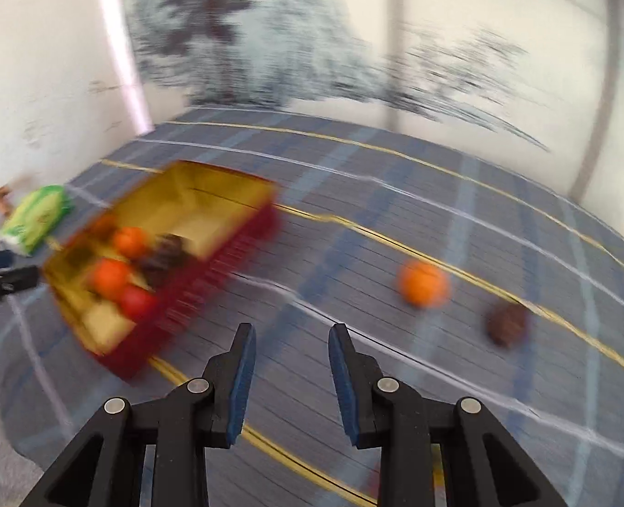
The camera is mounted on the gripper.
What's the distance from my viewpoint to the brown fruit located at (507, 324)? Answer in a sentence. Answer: It's 18.9 centimetres away.
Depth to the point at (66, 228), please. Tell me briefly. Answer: Depth: 33.2 centimetres.
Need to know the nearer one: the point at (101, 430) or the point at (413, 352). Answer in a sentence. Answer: The point at (101, 430) is the nearer one.
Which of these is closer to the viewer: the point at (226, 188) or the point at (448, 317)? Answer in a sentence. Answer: The point at (448, 317) is nearer the lens.
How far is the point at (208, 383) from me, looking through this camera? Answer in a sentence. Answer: The point at (208, 383) sits about 7.5 centimetres away.
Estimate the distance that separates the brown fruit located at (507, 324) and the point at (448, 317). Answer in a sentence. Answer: That's roughly 5.6 centimetres.
